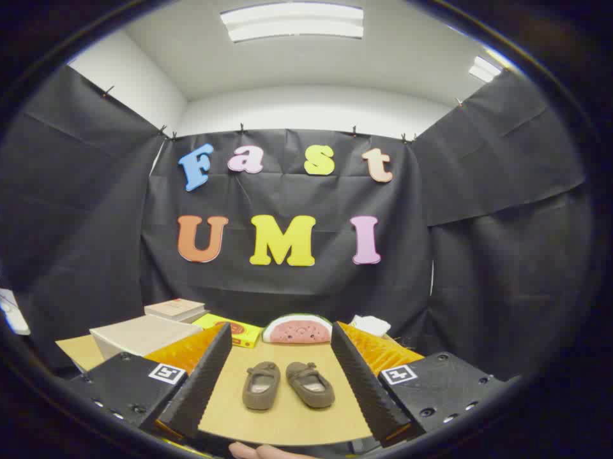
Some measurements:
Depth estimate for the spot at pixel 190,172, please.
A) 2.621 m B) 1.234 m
B

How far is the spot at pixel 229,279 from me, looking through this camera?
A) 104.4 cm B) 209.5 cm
A

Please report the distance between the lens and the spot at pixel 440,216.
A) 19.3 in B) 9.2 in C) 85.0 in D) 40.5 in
D

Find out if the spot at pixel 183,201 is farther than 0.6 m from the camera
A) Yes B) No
A

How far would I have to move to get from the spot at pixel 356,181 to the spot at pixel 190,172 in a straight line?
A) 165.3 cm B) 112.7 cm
B

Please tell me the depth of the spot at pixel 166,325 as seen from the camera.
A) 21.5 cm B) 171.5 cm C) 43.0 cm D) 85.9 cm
C

